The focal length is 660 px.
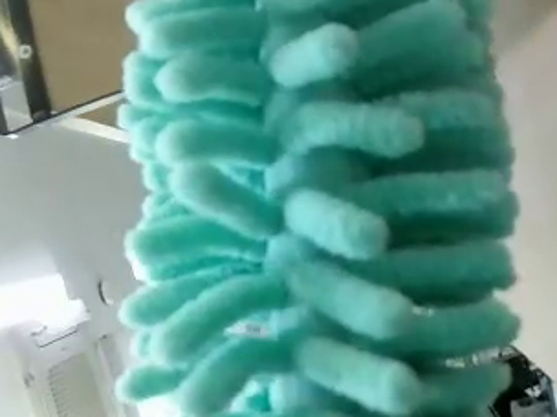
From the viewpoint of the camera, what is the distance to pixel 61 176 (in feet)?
11.776

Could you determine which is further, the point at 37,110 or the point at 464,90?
the point at 37,110

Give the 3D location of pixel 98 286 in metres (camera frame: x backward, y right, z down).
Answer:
(-3.629, -1.028, 0.438)

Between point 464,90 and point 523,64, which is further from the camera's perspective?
point 523,64

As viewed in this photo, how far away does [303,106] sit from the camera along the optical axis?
10.4 cm

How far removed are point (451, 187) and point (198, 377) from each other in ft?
0.168

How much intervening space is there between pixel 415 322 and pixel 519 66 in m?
0.559

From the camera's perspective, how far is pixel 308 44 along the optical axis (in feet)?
0.326

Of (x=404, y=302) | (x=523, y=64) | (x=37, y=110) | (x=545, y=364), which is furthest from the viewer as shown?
(x=545, y=364)

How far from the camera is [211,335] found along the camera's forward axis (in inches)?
4.23

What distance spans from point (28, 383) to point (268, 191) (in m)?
2.873

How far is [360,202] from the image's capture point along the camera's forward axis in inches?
4.00

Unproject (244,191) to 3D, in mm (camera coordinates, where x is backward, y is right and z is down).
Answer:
(-108, -6, -3)

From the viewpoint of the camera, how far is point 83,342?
3.264 m

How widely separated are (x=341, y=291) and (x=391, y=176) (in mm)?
20

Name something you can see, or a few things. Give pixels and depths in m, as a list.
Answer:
- duster (319, 203): 0.100 m

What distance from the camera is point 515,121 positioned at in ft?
2.178

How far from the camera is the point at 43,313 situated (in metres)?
2.961
